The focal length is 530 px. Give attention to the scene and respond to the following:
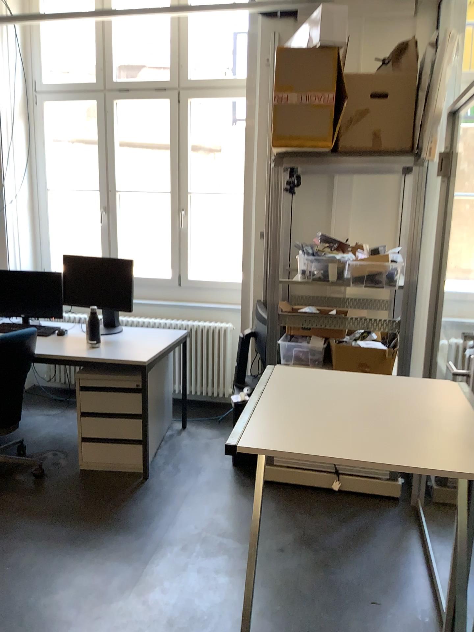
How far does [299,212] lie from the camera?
3545 millimetres

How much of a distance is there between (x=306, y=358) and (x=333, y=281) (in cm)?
45

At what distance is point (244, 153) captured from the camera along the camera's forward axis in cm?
363

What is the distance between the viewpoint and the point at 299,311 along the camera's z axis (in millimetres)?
3223

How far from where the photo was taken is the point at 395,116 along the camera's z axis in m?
2.62

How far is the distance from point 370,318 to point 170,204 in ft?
6.37

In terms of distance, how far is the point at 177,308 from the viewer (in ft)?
14.6

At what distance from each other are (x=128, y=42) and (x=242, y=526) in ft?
12.0

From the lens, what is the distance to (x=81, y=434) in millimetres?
3225

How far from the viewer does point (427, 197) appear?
2.68 m

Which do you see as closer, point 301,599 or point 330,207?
point 301,599

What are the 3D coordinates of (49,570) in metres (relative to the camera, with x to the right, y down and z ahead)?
(-0.82, 1.15, 2.32)

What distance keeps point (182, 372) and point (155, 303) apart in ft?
2.15

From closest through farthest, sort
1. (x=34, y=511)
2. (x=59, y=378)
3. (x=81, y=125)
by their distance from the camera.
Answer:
(x=34, y=511)
(x=81, y=125)
(x=59, y=378)

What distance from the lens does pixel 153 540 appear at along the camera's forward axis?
8.32ft

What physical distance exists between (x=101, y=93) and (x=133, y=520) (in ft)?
10.7

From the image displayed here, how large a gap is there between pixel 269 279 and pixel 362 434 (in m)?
1.81

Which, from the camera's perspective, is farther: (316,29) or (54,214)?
(54,214)

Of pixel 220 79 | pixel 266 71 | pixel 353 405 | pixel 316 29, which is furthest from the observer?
pixel 220 79

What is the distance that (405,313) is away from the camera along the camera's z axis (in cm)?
292

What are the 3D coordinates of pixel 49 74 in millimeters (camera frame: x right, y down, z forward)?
(-1532, -1929, 4320)

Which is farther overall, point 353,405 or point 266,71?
point 266,71

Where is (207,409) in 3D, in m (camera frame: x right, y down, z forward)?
(-0.23, 0.80, 4.19)
